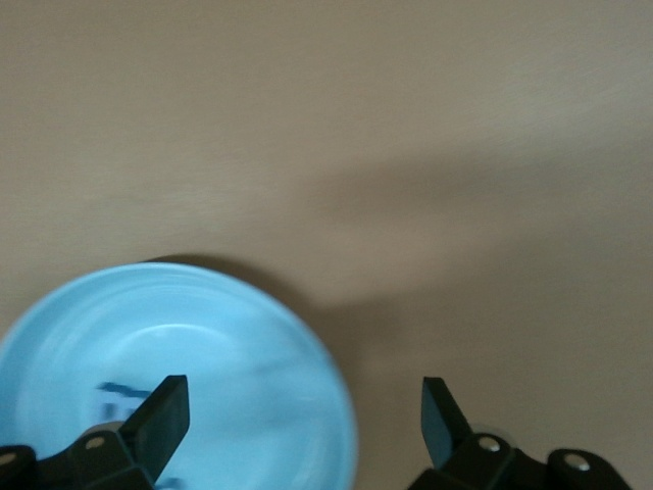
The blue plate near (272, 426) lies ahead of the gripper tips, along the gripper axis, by 6.4 centimeters.
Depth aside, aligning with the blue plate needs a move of 2.3 centimeters to the left and 4.8 centimeters down.
